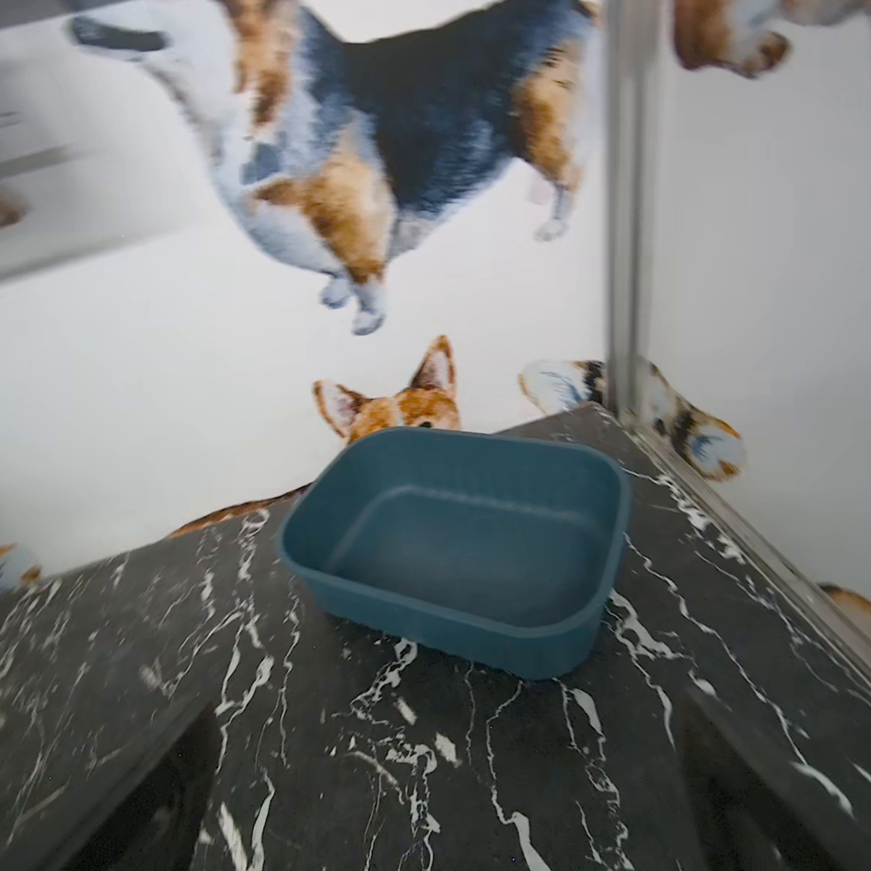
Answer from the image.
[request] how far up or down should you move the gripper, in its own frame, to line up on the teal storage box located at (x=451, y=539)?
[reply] 16.8 cm down
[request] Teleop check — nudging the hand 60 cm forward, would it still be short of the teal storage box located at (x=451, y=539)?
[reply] No
